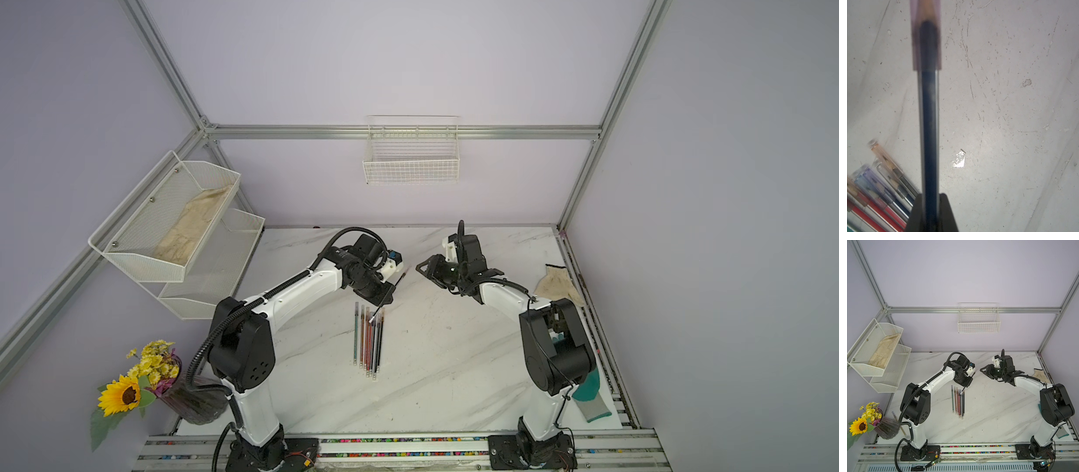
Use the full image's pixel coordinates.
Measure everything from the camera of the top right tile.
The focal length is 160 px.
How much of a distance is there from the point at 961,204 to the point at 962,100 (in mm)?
131

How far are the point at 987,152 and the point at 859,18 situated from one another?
0.217 metres

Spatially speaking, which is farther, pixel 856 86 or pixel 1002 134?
pixel 1002 134

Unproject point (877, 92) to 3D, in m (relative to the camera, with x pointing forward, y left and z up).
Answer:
(0.164, 0.098, 0.025)

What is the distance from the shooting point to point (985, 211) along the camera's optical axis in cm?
23.5

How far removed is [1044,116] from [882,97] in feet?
0.744

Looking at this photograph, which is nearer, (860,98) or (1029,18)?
(860,98)

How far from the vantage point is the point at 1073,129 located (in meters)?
0.282

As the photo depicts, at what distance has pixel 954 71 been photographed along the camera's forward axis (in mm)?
198

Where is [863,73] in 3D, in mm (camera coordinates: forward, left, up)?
(157, 110, 44)

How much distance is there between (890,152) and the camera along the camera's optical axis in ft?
0.579

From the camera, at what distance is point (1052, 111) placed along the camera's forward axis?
26.2 centimetres

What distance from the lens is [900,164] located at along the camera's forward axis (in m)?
0.183

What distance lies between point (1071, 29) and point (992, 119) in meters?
0.171

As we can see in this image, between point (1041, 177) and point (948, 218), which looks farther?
point (1041, 177)

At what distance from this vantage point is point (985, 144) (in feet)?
0.737

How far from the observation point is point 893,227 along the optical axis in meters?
0.185
